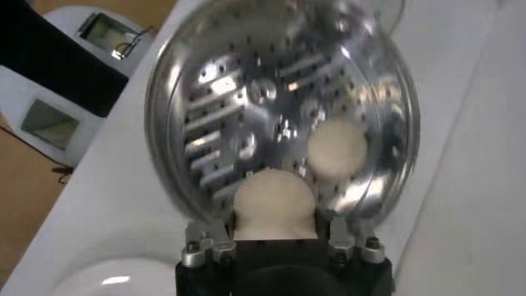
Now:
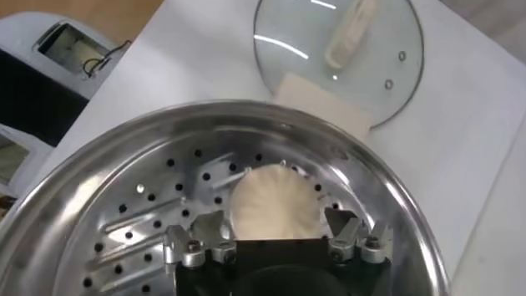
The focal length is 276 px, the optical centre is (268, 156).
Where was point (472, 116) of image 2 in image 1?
[449, 36]
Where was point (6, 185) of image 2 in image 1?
[63, 152]
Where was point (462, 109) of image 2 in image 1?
[441, 30]
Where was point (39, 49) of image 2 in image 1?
[81, 36]
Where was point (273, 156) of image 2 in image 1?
[299, 37]
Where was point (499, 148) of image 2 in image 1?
[473, 59]
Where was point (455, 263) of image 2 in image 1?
[443, 149]
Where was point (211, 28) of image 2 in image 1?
out of view
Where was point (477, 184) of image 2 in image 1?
[457, 88]
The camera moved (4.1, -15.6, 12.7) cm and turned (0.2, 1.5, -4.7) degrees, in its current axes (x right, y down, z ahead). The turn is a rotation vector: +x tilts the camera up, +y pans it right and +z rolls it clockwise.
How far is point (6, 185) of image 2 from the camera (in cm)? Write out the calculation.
In image 1: (63, 152)
Lens distortion: small
Without the rotation = (63, 152) rotated by (-0.2, -1.5, 4.7) degrees = (53, 135)
Disparity in y = 135 - 185 = -50 px
Pixels from centre = 135 - 156 = -21 px
Depth = (focal length × move down - pixels from centre × move ahead) / disparity = (276 × (-15.6) - (-21) × 12.7) / (-50) = (-4305.6 - (-266.7)) / (-50) = -4038.9 / (-50) = 80.8 cm
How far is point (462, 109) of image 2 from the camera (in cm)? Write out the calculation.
In image 1: (441, 30)
Lens distortion: small
Without the rotation = (441, 30) rotated by (-0.2, -1.5, 4.7) degrees = (440, 47)
Disparity in y = 47 - 109 = -62 px
Pixels from centre = 47 - 156 = -109 px
Depth = (focal length × move down - pixels from centre × move ahead) / disparity = (276 × (-15.6) - (-109) × 12.7) / (-62) = (-4305.6 - (-1384.3)) / (-62) = -2921.3 / (-62) = 47.1 cm
